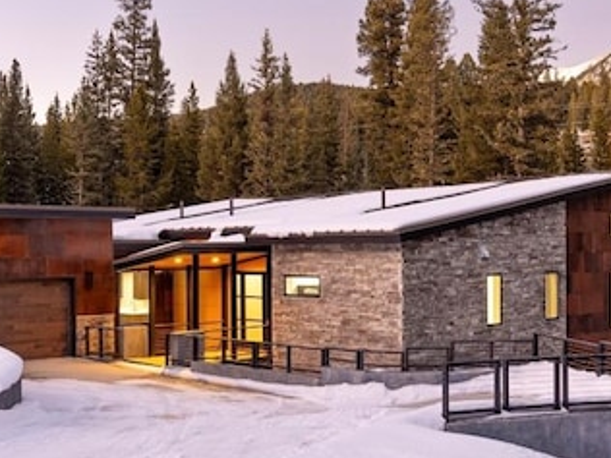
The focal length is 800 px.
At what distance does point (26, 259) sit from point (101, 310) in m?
2.35

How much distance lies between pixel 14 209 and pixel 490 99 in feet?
87.4

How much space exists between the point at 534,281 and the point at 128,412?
10.8 metres

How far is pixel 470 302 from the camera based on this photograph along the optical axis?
713 inches

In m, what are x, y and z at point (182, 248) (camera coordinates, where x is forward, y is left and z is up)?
(19.92, 3.04, -0.48)

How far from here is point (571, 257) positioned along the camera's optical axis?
66.9 feet

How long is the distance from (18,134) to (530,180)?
1647 inches

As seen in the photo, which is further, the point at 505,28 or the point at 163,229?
the point at 505,28

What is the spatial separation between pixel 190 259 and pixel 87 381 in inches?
243

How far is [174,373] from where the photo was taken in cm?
1756

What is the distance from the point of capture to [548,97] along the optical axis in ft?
128

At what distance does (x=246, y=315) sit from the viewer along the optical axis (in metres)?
20.8

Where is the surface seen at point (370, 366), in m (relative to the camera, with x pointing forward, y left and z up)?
(17.22, -1.39, -2.95)

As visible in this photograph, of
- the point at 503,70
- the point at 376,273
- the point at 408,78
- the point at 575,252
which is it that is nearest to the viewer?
the point at 376,273

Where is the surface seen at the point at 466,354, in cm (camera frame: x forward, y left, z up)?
(1794, -361, -281)

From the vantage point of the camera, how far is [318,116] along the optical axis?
56.4 metres

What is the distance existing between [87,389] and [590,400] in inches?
348

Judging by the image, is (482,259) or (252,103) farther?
(252,103)

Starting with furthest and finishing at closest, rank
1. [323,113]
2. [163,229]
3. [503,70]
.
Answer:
[323,113] → [503,70] → [163,229]

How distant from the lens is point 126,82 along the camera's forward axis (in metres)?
57.6

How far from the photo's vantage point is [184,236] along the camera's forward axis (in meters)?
23.5

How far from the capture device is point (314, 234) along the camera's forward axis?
18.2m

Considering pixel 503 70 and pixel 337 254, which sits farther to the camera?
pixel 503 70
